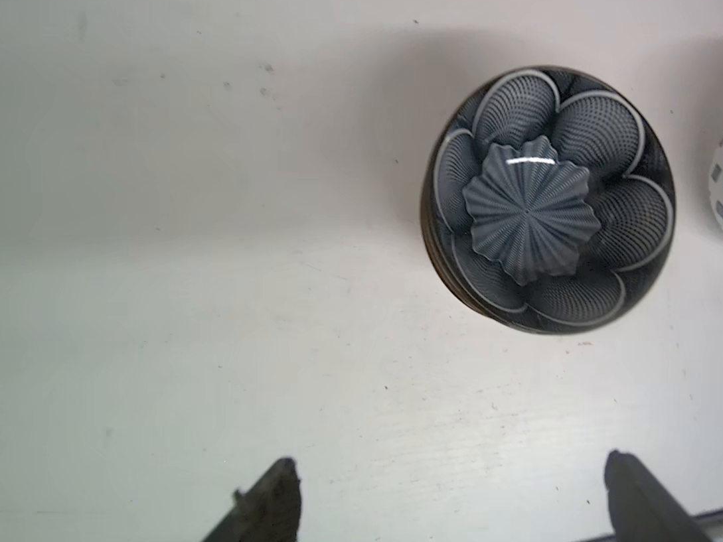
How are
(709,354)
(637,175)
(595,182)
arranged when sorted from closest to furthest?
1. (637,175)
2. (595,182)
3. (709,354)

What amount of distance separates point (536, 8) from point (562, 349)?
227 mm

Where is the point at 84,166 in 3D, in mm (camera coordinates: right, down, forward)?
(-156, -59, 299)

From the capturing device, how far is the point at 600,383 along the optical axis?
28.3 centimetres

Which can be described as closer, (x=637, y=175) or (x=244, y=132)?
(x=637, y=175)

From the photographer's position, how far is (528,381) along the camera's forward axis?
0.933 ft

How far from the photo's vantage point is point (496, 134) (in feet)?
0.695

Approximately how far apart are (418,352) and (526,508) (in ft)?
0.382

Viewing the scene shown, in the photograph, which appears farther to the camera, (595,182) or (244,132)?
(244,132)

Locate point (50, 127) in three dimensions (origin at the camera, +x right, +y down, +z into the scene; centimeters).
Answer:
(-17.5, -8.1, 30.0)

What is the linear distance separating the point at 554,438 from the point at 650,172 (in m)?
0.177

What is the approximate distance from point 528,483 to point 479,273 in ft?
0.539

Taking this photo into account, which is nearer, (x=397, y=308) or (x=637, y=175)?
(x=637, y=175)

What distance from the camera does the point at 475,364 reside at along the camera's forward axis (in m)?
0.286

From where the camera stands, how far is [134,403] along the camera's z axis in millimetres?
297

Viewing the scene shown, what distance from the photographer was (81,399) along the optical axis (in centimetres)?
29.8

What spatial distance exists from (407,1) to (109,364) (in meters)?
0.277

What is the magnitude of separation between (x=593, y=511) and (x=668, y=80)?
0.954ft

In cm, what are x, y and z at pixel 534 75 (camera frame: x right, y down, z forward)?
(7.9, -8.4, 18.6)

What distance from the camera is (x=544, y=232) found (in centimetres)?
22.3

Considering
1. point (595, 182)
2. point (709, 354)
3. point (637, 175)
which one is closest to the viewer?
point (637, 175)

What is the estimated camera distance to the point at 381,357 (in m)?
0.290

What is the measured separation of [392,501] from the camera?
0.946ft
